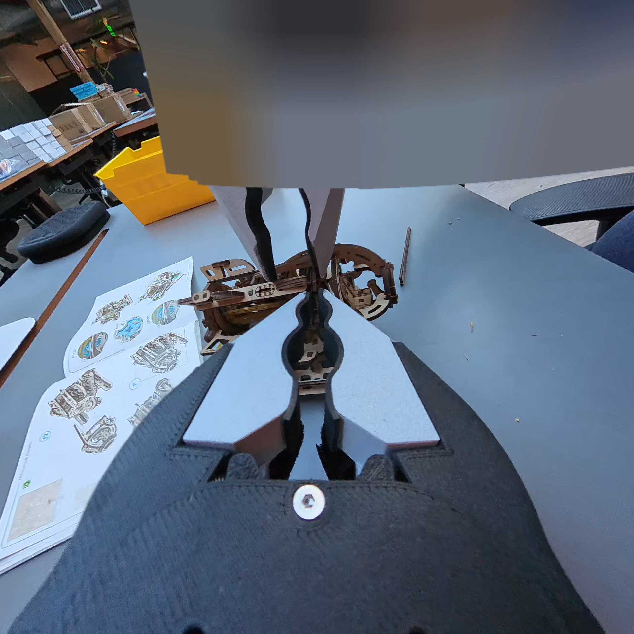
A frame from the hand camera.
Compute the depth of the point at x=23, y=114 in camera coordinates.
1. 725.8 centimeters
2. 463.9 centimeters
2.

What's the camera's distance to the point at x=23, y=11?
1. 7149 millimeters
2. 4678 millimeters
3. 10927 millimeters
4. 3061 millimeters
2.

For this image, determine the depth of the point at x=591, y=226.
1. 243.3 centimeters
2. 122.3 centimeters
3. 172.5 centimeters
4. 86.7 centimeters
2.

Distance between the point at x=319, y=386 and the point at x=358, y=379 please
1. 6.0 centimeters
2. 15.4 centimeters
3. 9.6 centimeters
3.

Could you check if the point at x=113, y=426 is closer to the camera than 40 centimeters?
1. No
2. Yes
2.

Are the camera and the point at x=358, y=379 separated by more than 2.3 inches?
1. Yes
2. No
1.

